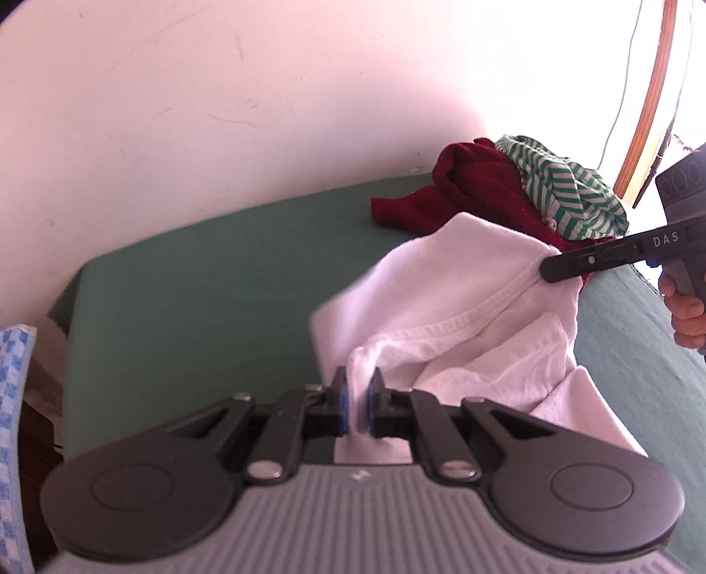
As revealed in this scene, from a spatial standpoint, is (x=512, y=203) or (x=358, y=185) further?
(x=358, y=185)

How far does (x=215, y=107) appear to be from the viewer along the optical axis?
331 millimetres

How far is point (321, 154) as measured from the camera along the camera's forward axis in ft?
1.48

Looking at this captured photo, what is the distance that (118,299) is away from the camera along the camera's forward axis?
30.5 cm

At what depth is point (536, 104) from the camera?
21.99 inches

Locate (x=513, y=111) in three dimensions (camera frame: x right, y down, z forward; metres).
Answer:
(0.308, -0.378, 0.548)

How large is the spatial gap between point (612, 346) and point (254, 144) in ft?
1.71

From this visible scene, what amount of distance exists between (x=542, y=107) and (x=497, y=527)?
2.624ft

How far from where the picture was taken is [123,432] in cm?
20.5

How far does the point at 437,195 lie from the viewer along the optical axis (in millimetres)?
416

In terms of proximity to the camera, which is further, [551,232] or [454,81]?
[454,81]

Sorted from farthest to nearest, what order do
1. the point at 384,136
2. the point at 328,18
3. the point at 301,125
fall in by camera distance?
1. the point at 384,136
2. the point at 301,125
3. the point at 328,18

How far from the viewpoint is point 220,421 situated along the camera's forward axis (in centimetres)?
7.5

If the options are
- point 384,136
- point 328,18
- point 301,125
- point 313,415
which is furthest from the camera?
point 384,136

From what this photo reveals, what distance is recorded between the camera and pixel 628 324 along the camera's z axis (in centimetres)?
32.7

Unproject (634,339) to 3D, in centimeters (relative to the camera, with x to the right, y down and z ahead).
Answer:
(34.3, 5.7, 30.8)

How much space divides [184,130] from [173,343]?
0.27 m

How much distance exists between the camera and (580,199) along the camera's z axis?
13.38 inches

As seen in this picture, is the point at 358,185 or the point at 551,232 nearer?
the point at 551,232

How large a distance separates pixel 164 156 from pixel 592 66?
38.35 inches

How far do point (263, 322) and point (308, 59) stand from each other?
0.34m

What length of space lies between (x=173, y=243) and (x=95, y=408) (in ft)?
0.79

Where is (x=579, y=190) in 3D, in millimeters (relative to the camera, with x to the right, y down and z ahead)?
(270, -131, 333)
